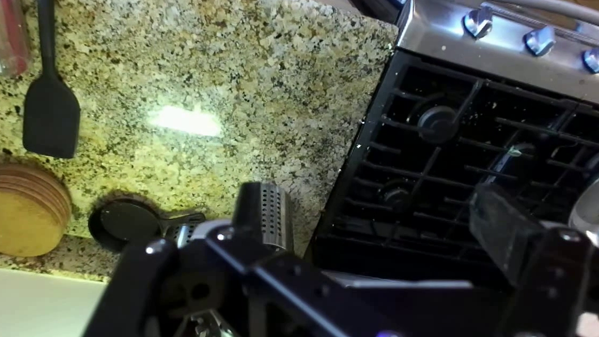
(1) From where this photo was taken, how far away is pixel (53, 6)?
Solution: 64.0 cm
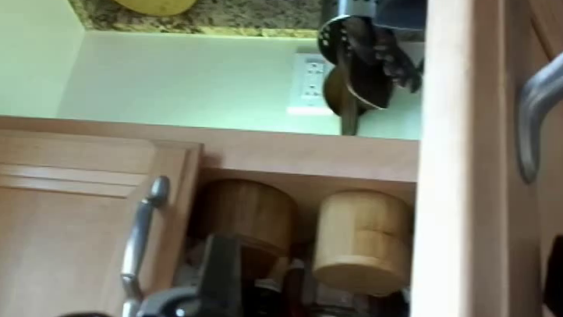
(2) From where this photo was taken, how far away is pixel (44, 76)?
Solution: 90.5 cm
